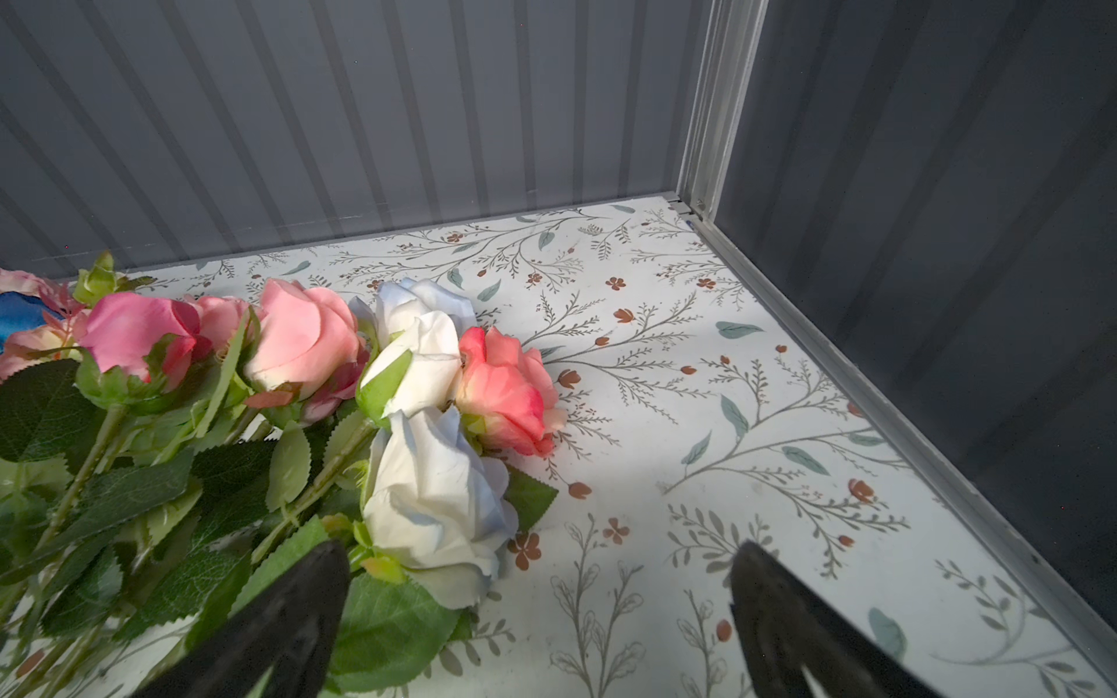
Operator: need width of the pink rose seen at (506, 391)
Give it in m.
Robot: ~0.051 m
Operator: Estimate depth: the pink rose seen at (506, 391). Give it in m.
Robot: ~0.189 m
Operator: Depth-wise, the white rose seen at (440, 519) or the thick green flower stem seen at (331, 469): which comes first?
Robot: The white rose
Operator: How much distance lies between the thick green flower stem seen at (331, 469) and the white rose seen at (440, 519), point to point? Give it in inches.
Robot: ~2.9 in
